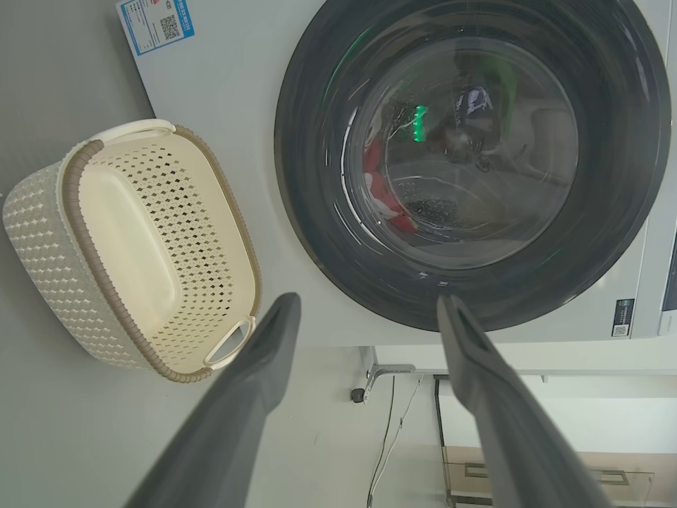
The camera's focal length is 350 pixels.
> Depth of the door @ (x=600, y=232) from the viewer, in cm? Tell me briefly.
In this image, the depth of the door @ (x=600, y=232) is roughly 36.8cm.
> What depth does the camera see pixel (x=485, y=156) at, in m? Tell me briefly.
Pixel (x=485, y=156) is at a depth of 0.428m.
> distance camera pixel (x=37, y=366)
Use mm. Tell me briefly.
Pixel (x=37, y=366) is at a depth of 376mm.
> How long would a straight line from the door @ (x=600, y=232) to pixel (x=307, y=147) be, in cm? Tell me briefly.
The straight-line distance between the door @ (x=600, y=232) and pixel (x=307, y=147) is 36.1cm.
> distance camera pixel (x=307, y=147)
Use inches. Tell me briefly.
Seen from the camera, pixel (x=307, y=147) lies at a depth of 16.3in.
